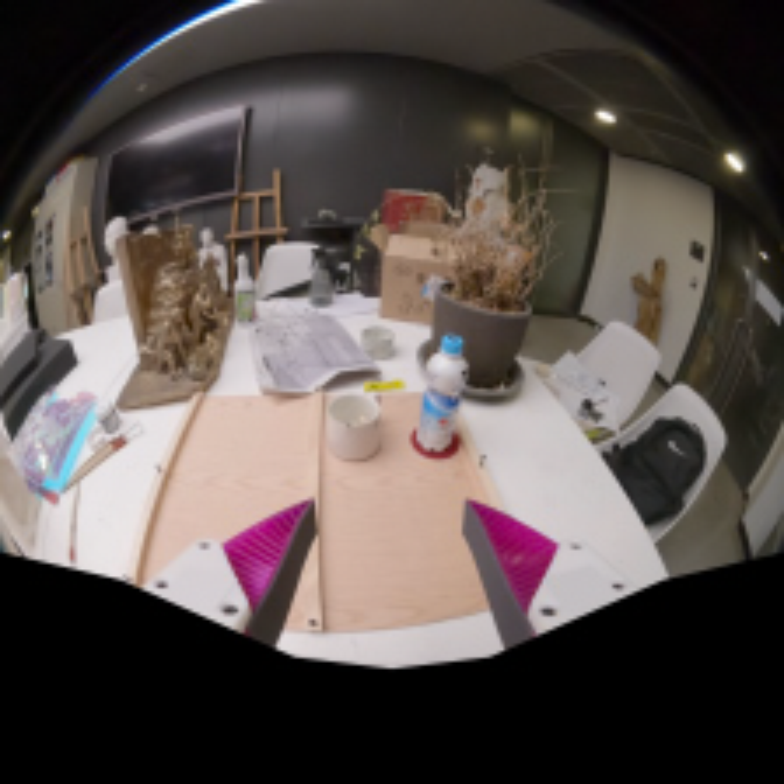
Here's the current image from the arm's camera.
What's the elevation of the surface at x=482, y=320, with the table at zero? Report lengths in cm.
Roughly 18.5 centimeters.
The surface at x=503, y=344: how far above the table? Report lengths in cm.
Roughly 13.6 centimeters.
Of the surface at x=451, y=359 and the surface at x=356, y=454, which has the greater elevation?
The surface at x=451, y=359.
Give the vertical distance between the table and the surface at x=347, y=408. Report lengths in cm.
Roughly 4.9 centimeters.
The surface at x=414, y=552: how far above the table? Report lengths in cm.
Roughly 0.0 centimeters.
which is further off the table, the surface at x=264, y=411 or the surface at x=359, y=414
The surface at x=359, y=414.
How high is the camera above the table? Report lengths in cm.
Roughly 39.5 centimeters.
